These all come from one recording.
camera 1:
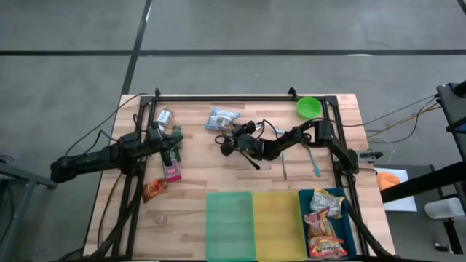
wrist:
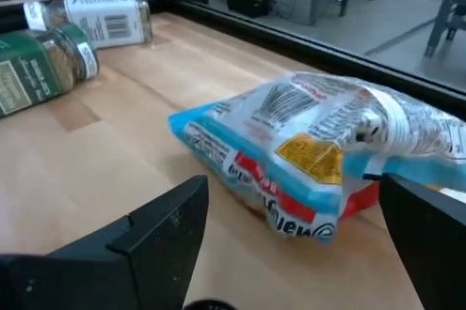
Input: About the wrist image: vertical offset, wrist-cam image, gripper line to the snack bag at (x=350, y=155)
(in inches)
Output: 0.4 inches up
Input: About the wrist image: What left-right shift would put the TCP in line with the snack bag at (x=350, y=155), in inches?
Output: 0.7 inches to the right
